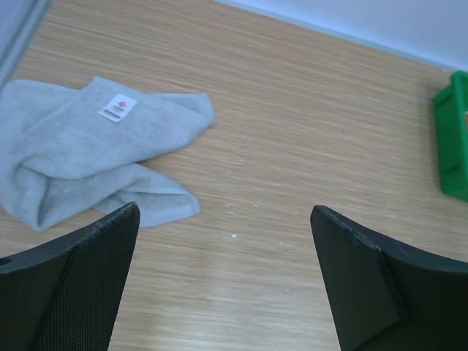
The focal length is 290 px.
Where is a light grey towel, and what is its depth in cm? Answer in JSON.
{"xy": [69, 159], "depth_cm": 32.6}
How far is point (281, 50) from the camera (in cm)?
52.5
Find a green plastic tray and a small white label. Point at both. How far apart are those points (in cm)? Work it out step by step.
Green plastic tray: at (450, 102), depth ~ 51.6 cm
Small white label: at (121, 105), depth ~ 40.0 cm
Gap in the image plane ~ 55.4 cm
Depth gap = 51.6 - 40.0 = 11.6 cm
Straight-line distance = sqrt(gap in the image plane**2 + depth gap**2) = sqrt(55.4**2 + 11.6**2) = 56.6 cm
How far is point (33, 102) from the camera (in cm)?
36.2
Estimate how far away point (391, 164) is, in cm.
48.6
